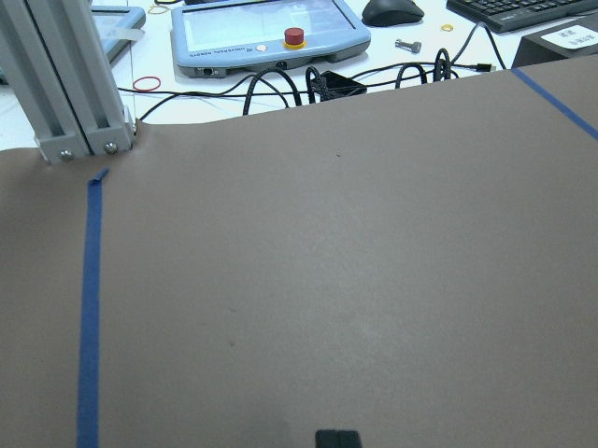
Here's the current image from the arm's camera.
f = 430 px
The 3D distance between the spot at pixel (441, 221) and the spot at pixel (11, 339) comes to 11 inches.
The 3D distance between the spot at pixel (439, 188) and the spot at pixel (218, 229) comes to 6 inches.
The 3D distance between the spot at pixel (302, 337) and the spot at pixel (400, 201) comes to 5 inches.
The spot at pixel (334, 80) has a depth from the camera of 24 inches.
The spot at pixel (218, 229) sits 12 inches from the camera.
